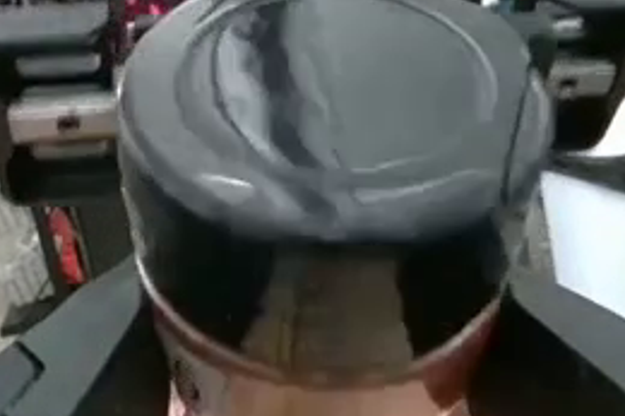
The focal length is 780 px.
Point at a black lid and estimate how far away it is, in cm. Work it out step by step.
Location: (335, 107)
Edge pixels: (120, 100), (517, 232)
Apparent size = sqrt((517 - 120)**2 + (232 - 100)**2) = 418 px
Physical size ~ 4.1 cm
Distance = focal length * physical size / apparent size = 780 * 4.1 / 418 = 7.7 cm
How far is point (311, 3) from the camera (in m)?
0.09
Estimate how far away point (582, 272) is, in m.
2.20
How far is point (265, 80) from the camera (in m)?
0.08
